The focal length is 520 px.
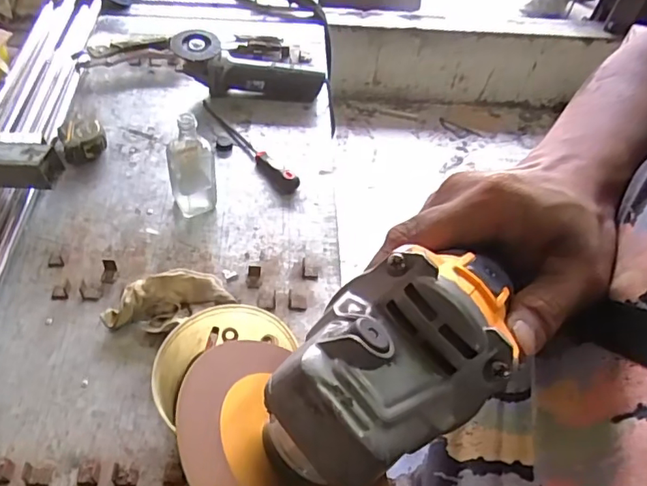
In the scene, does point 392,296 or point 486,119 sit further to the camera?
point 486,119

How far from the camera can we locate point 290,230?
856mm

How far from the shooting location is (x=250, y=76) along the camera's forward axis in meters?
1.030

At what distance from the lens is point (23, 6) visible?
116.3cm

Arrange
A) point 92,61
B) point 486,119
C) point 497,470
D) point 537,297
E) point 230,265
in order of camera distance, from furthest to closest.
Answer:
point 486,119 → point 92,61 → point 230,265 → point 497,470 → point 537,297

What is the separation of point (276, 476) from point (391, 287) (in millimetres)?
85

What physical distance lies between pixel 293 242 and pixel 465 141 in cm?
167.0

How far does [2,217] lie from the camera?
31.05 inches

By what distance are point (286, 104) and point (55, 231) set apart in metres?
0.502

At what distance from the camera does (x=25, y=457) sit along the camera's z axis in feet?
1.896

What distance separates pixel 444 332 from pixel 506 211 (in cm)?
8.8

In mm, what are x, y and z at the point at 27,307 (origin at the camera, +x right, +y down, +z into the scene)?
(-425, 93, 711)

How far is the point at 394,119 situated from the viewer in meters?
2.458

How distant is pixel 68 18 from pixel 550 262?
1.327 m

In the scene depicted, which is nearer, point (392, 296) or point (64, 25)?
point (392, 296)

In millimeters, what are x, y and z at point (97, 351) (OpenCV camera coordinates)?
(-306, 146, 677)

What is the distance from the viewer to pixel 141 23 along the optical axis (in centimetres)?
125.8

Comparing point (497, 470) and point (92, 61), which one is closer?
point (497, 470)

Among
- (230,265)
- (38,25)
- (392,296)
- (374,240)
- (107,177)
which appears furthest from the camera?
(374,240)

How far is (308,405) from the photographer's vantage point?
0.173m

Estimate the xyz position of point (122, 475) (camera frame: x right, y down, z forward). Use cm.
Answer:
(-23.4, 27.0, 58.0)

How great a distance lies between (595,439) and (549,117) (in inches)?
92.54

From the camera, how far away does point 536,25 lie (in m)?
2.180
